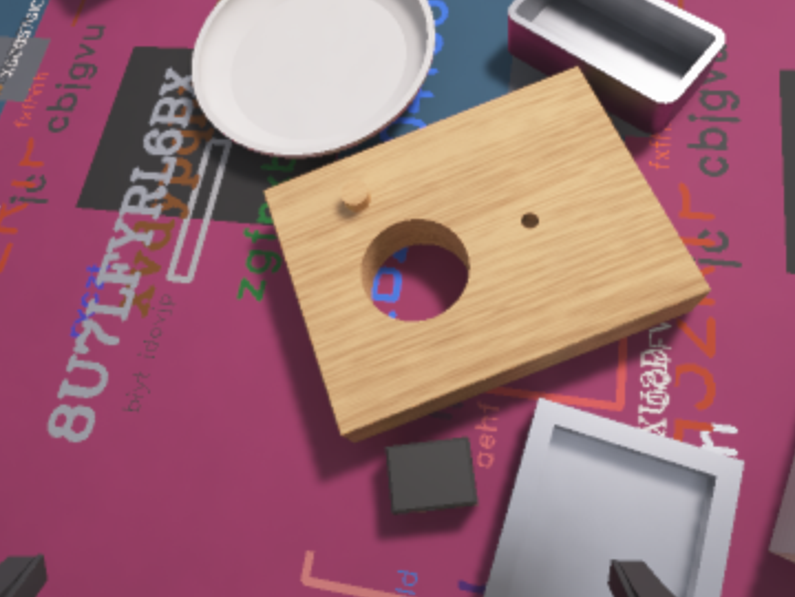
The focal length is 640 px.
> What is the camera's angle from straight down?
21 degrees
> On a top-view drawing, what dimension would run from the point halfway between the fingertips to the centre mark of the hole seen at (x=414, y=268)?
10.9cm
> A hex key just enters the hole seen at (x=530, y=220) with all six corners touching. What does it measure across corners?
0.8cm
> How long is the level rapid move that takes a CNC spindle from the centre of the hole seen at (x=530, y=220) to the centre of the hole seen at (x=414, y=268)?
5.3cm
